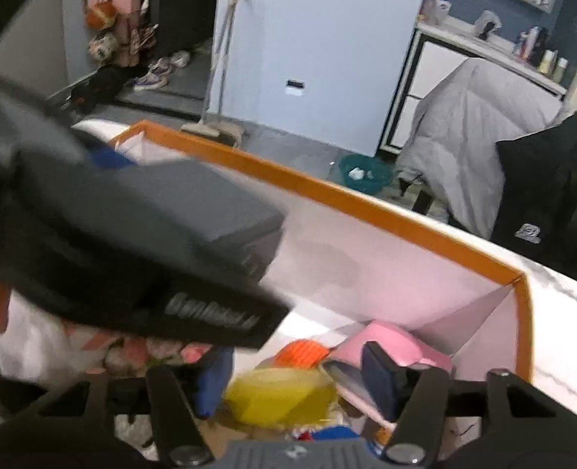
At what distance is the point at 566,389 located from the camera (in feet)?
0.860

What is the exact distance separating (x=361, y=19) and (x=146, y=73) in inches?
65.59

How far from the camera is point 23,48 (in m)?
1.572

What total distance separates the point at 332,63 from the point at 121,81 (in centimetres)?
149.5

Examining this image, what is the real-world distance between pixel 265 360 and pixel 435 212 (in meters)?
0.836

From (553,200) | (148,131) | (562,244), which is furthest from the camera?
(553,200)

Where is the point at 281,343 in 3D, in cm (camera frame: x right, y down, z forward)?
(-0.5, 8.1, 26.9)

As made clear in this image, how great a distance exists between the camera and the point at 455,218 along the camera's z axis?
28.77 inches

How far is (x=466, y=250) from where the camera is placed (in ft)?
0.682

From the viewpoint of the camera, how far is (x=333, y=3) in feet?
4.509

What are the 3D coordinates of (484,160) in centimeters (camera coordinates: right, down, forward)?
(39.3, -15.6, 66.1)

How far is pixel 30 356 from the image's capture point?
0.141 metres

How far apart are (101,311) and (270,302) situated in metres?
0.048

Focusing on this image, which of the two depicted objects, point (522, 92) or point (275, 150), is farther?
point (275, 150)

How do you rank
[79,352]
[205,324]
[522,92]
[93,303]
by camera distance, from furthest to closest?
[522,92], [79,352], [205,324], [93,303]

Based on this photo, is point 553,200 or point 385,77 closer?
point 553,200

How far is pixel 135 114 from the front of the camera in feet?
6.553

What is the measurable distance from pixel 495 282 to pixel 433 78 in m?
1.588

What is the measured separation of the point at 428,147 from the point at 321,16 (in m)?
1.061

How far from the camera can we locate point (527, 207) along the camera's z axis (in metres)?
0.590

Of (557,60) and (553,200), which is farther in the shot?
(557,60)

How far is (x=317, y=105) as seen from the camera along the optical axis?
1.741 meters

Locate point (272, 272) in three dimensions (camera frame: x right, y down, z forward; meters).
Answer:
(-0.013, 0.030, 0.296)
